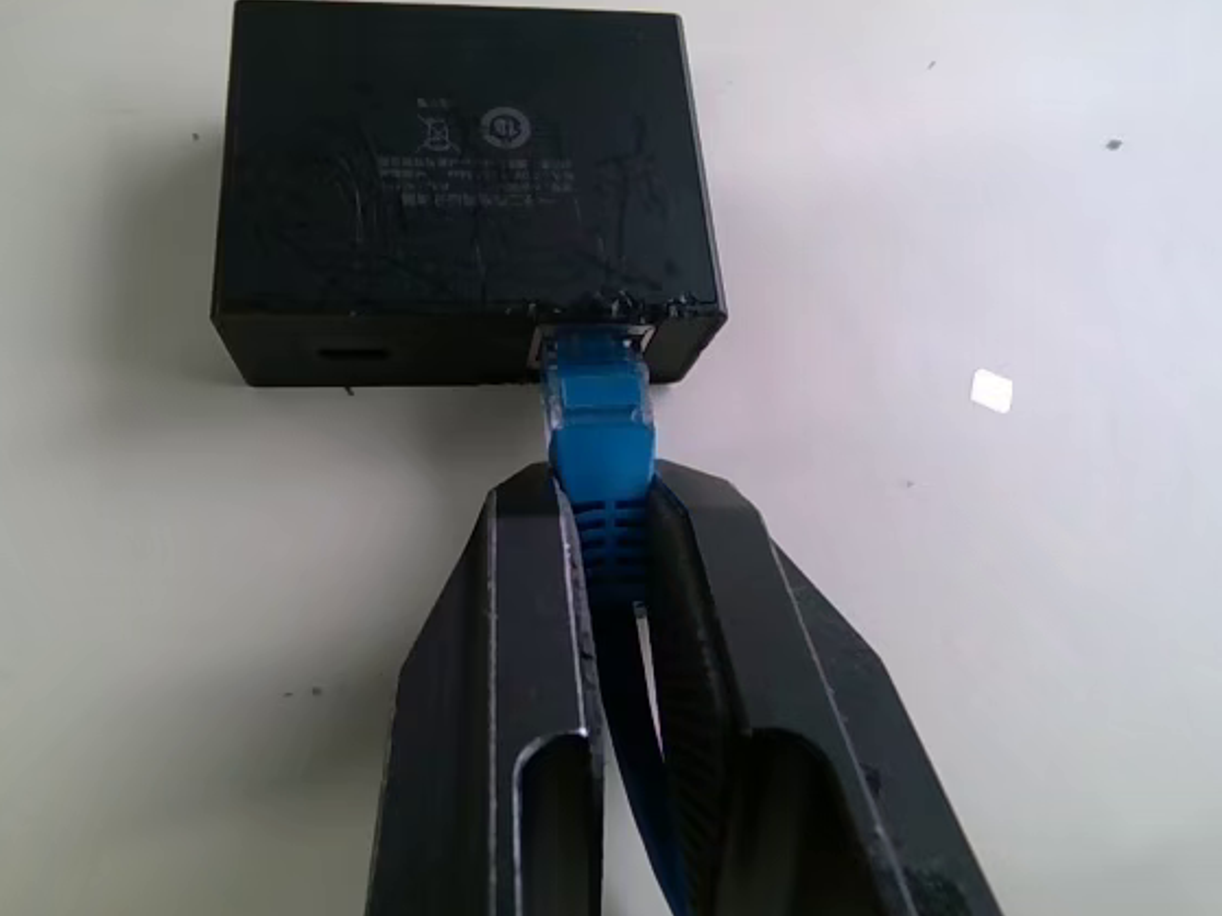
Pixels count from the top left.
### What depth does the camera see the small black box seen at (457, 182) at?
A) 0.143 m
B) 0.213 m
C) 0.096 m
C)

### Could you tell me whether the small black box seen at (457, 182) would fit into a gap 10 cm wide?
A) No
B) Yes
B)

